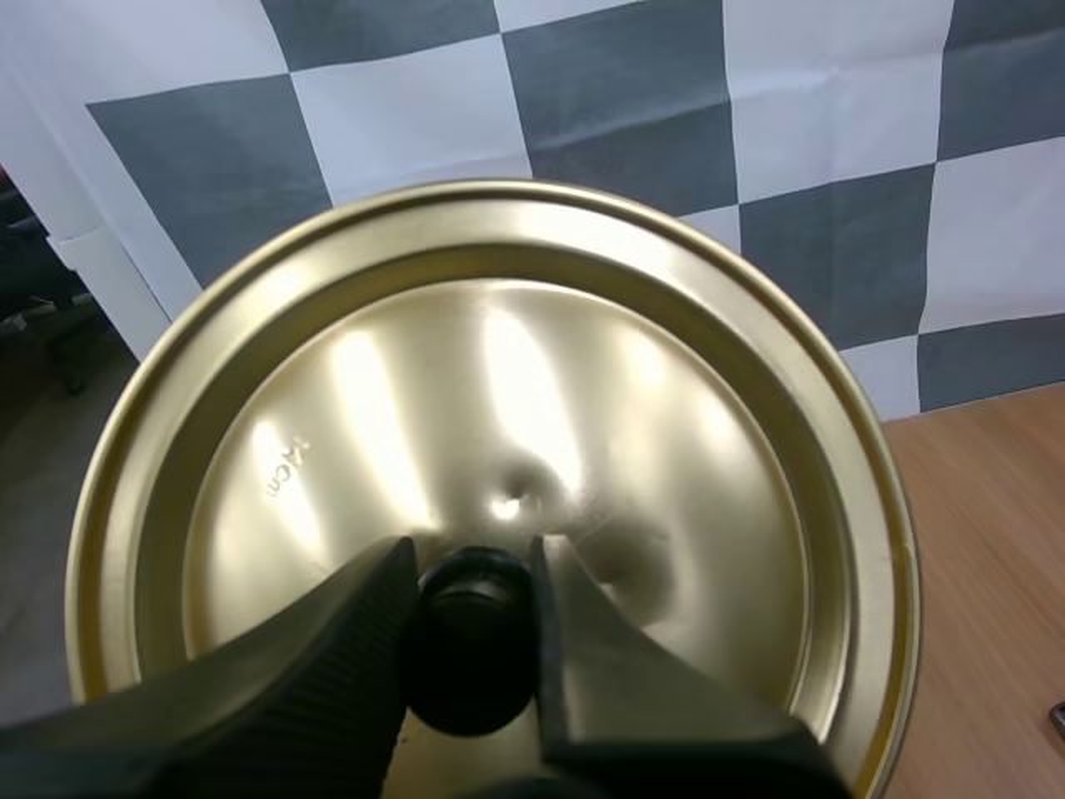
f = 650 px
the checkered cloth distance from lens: 0.506 m
